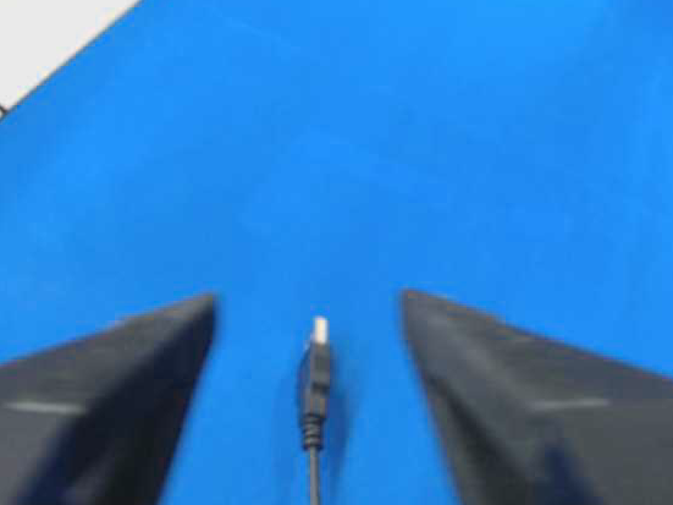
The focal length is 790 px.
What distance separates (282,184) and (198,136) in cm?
4.3

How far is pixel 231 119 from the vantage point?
34.9 cm

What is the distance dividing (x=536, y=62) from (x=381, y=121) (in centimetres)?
10.7

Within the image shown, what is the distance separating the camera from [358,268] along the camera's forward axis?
30.4 cm

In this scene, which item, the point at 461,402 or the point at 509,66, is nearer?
the point at 461,402

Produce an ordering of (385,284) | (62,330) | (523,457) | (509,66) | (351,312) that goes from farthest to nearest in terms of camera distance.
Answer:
(509,66)
(385,284)
(62,330)
(351,312)
(523,457)

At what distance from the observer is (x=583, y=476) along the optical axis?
0.190ft

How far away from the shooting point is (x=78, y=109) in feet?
1.105

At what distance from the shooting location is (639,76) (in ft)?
1.401

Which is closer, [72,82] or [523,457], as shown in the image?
[523,457]

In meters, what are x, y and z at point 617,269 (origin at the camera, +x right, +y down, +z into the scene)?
(0.116, 0.007, 0.328)

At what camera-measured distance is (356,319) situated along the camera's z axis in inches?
5.04

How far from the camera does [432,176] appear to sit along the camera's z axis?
347mm

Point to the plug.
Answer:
(316,369)

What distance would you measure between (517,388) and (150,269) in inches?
9.06

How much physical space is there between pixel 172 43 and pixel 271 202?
0.364 ft

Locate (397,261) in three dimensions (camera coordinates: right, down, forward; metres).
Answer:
(0.024, 0.003, 0.311)

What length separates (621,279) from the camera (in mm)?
325
